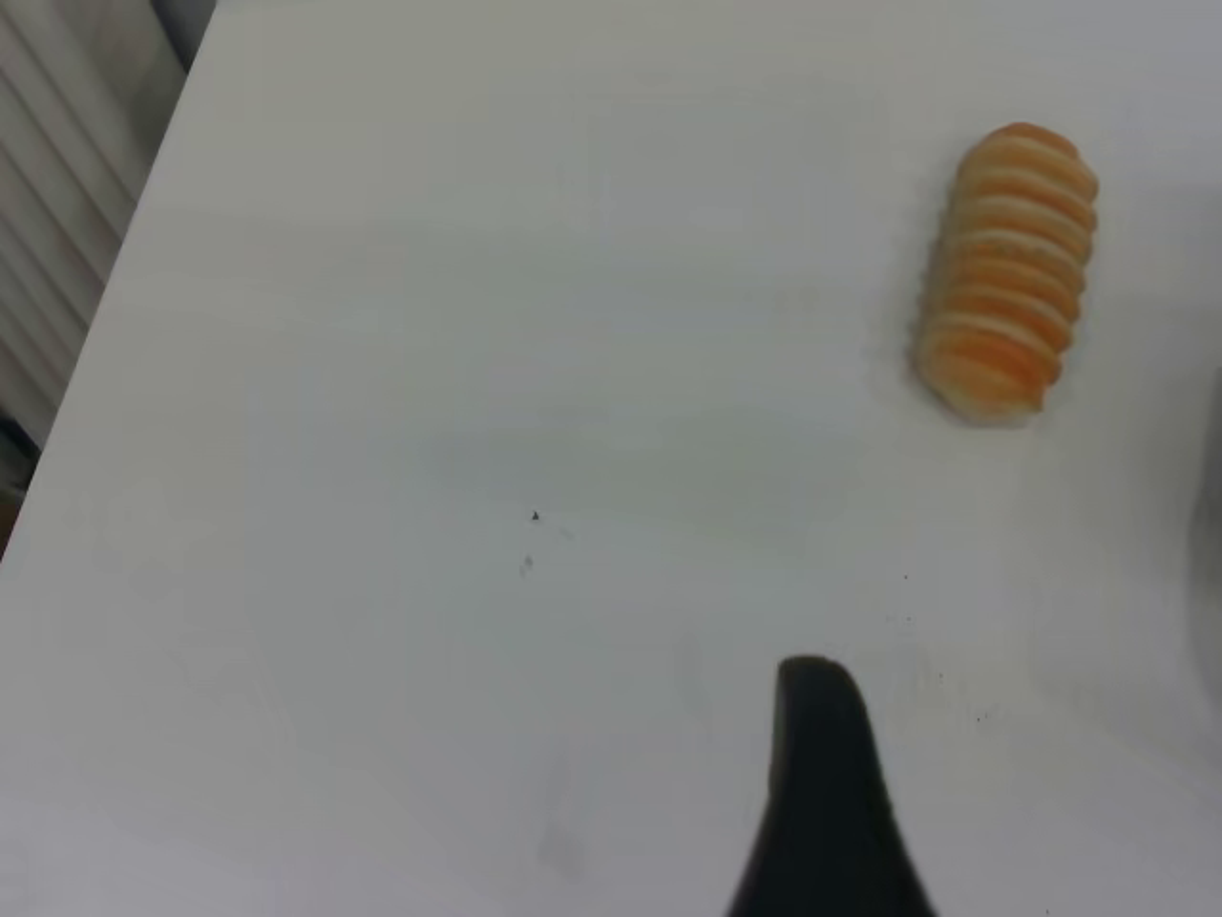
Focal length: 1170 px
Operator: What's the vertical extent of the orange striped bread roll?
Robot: About 1.6 inches.
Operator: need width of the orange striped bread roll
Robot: About 2.4 inches.
